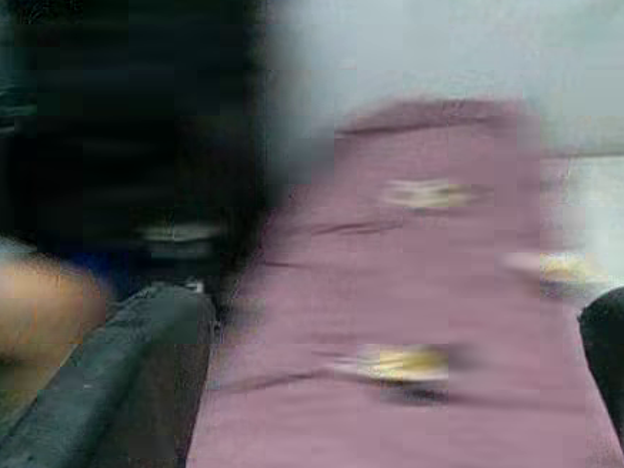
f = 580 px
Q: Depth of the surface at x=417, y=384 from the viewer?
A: 0.749m.
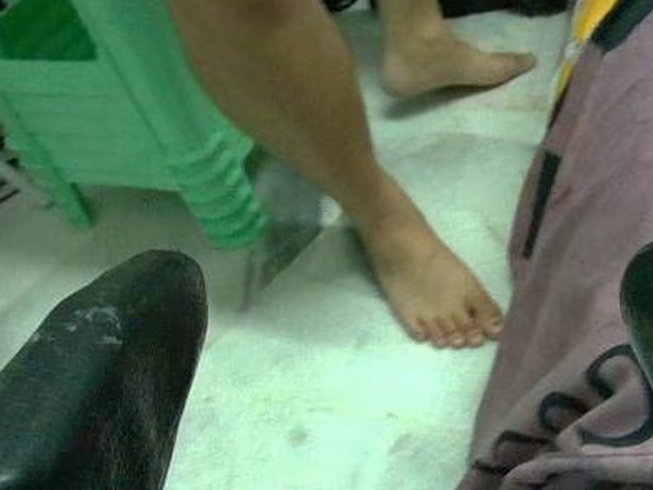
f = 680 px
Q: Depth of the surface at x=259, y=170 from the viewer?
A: 1.025m.
